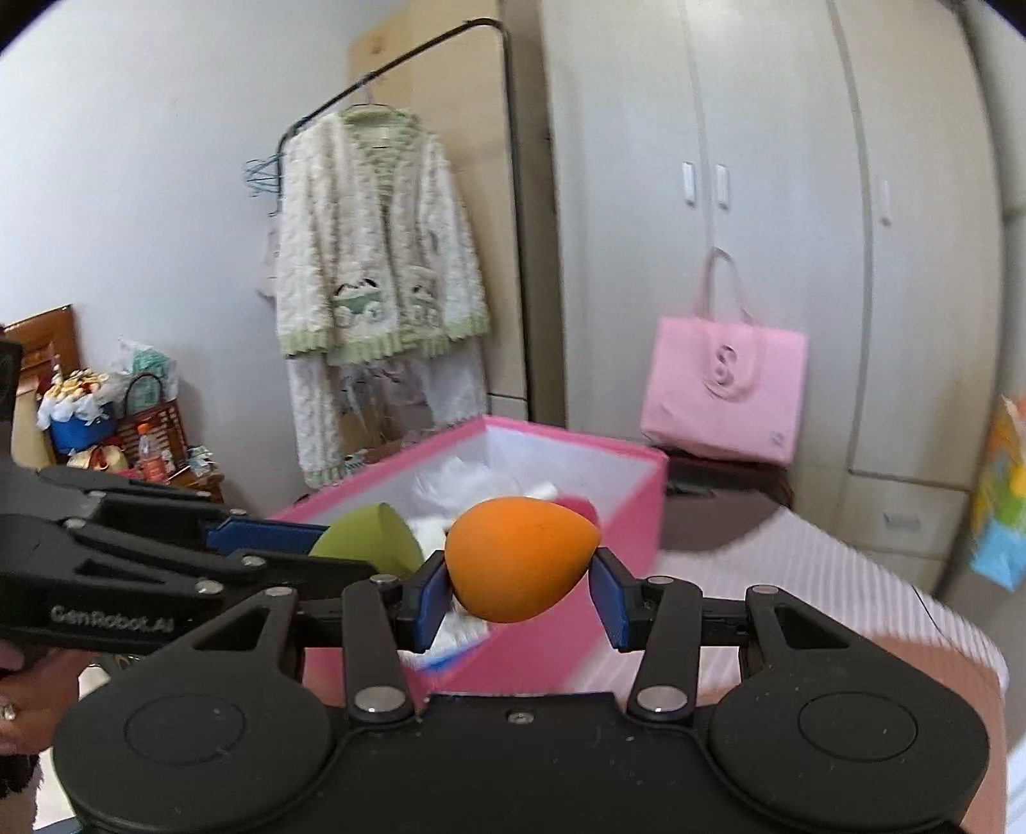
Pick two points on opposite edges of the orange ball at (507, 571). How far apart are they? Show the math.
Physical span ≈ 3.7 cm
Edge pixels: (485, 619), (541, 500)
Span in the image = √((541 − 485)² + (619 − 500)²) = 132 px
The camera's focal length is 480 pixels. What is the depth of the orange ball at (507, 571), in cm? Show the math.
Distance = focal length × physical span / span in the image = 480 × 3.7 / 132 = 13.5 cm
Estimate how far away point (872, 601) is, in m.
0.333
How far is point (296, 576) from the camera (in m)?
0.128
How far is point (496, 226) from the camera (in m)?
1.211
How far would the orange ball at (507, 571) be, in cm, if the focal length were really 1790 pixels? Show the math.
Distance = focal length × physical span / span in the image = 1790 × 3.7 / 132 = 50.2 cm
